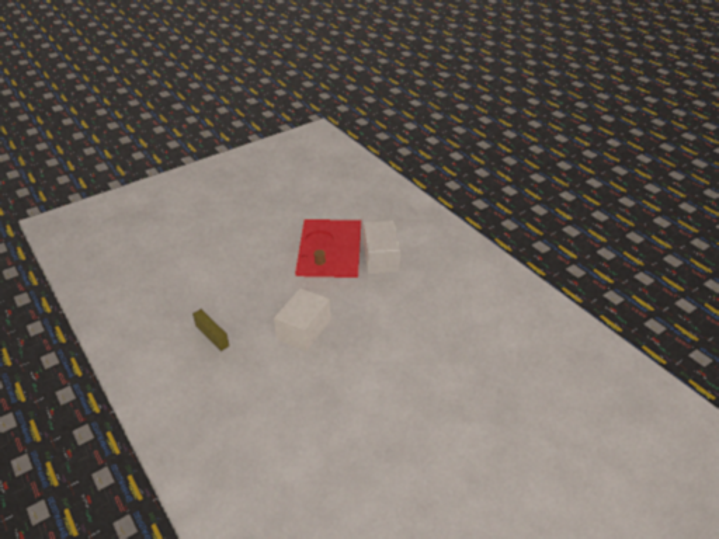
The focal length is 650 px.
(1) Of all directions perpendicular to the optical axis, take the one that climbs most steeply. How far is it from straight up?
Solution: 42°
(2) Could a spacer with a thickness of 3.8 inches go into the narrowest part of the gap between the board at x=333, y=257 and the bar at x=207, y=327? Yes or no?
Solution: yes
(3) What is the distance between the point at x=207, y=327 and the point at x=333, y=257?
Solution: 8.6 inches
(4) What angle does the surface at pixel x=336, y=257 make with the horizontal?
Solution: 0°
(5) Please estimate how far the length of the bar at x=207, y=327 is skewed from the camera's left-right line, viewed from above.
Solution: 48°
